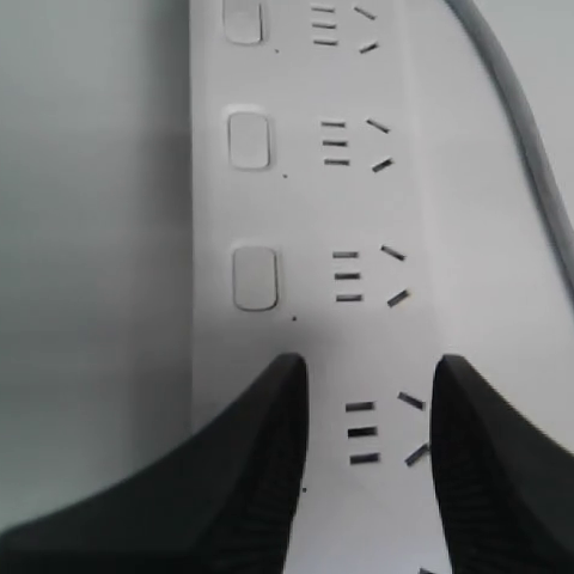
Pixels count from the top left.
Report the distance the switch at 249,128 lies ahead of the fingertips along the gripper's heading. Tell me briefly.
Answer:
Something like 7.5 cm.
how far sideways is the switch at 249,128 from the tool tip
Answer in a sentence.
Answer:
It comes to 3.4 cm to the left.
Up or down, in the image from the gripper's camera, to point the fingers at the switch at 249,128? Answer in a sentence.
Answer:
It's up.
